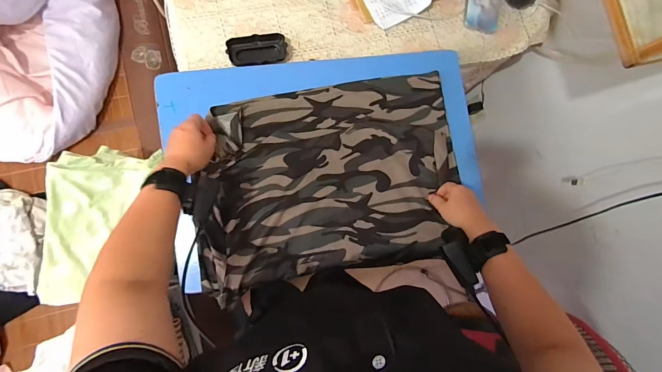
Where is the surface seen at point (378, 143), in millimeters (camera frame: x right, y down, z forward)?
(93, -85, 613)

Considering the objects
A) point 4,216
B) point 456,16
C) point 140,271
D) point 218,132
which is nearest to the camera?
point 140,271

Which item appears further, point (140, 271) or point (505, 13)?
point (505, 13)

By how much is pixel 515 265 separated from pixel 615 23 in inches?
12.71

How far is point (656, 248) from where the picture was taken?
0.651 metres

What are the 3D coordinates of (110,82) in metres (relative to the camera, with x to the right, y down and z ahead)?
(-0.619, -0.290, 0.873)

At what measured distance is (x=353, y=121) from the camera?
60.9 centimetres

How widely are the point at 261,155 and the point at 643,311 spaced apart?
95.4cm

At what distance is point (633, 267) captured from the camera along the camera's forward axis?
71.7 cm

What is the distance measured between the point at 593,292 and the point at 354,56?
0.864 meters

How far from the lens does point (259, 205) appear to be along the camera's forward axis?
56.7 centimetres

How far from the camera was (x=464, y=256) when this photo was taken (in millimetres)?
477

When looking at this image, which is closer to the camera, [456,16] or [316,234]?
[316,234]

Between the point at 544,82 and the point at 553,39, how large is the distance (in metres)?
0.119

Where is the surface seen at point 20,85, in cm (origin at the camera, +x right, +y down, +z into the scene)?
(-76.6, -24.8, 76.7)

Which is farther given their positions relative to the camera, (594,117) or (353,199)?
(594,117)

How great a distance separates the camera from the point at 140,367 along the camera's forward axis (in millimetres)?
231

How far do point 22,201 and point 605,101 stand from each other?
142.0cm

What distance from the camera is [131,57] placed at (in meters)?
0.898

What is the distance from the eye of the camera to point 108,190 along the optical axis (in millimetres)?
692

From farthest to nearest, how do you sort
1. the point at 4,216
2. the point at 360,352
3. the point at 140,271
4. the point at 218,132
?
the point at 4,216 → the point at 218,132 → the point at 140,271 → the point at 360,352

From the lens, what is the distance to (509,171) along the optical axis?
3.282 ft

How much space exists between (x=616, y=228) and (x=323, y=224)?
2.226ft
